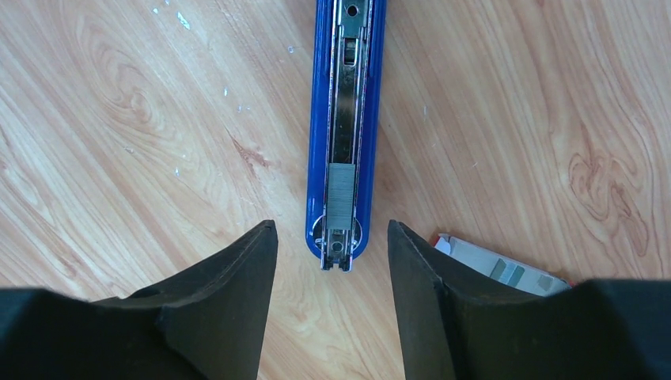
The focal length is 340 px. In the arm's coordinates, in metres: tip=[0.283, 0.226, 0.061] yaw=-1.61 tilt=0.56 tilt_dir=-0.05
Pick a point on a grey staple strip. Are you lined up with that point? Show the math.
Grey staple strip: at (341, 170)
Spot straight below the gripper: (320, 211)
Error right in the picture ≈ 0.010 m
Error up in the picture ≈ 0.021 m
Picture right, in the arm's axes = (cos(yaw), sin(yaw)) = (cos(-1.61), sin(-1.61)) = (-0.039, -0.999)
Picture up, in the arm's axes = (-sin(yaw), cos(yaw)) = (0.999, -0.039)
Move = error right × picture right + error up × picture up = 0.010 × (-0.039, -0.999) + 0.021 × (0.999, -0.039) = (0.021, -0.011) m
Goal = tip + move = (0.283, 0.226) + (0.021, -0.011) = (0.304, 0.215) m
Length of the move = √(0.021² + (-0.011)²) = 0.024 m
Lined up (within 0.02 m)? 0.024 ≥ 0.02, so no
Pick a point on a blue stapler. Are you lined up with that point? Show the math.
Blue stapler: at (350, 19)
Spot straight below the gripper: (320, 211)
Error right in the picture ≈ 0.014 m
Error up in the picture ≈ 0.086 m
Picture right, in the arm's axes = (cos(yaw), sin(yaw)) = (cos(-1.61), sin(-1.61)) = (-0.039, -0.999)
Picture up, in the arm's axes = (-sin(yaw), cos(yaw)) = (0.999, -0.039)
Move = error right × picture right + error up × picture up = 0.014 × (-0.039, -0.999) + 0.086 × (0.999, -0.039) = (0.085, -0.017) m
Goal = tip + move = (0.283, 0.226) + (0.085, -0.017) = (0.368, 0.209) m
Length of the move = √(0.085² + (-0.017)²) = 0.087 m
Lined up (within 0.02 m)? 0.087 ≥ 0.02, so no
